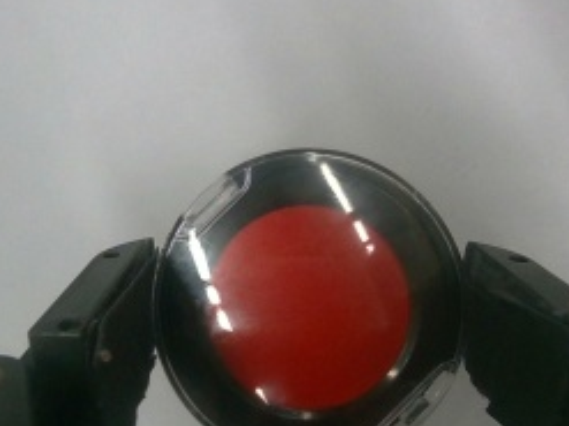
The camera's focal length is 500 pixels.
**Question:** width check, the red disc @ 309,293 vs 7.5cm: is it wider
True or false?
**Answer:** false

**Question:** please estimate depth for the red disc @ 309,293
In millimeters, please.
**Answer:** The camera is 82mm from the red disc @ 309,293.

